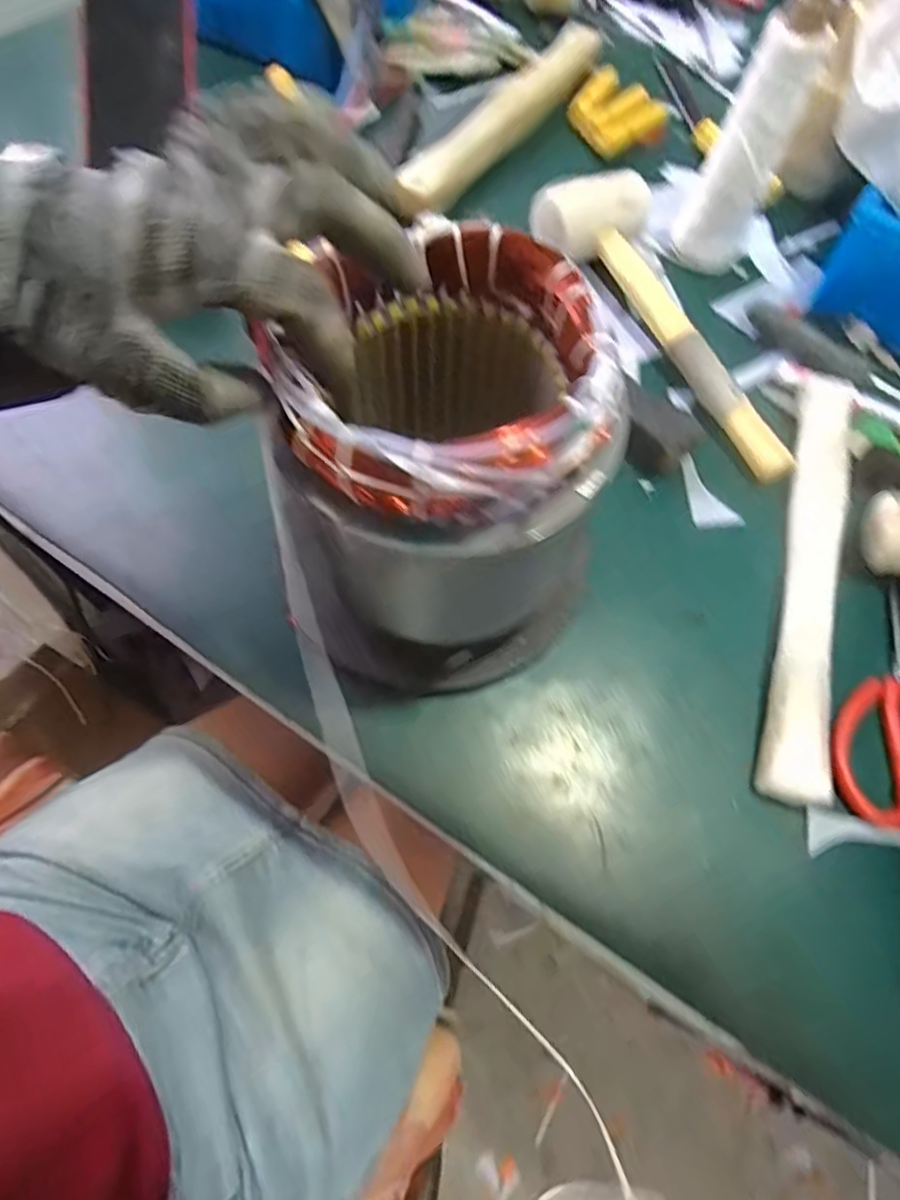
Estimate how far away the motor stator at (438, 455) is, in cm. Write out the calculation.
Edge pixels: (438, 217), (438, 693)
Physical size ≈ 24.0 cm
Apparent size = 693 - 217 = 476 px
Focal length ≈ 600 px
Depth = focal length · physical size / apparent size = 600 · 24.0 / 476 = 30.3 cm
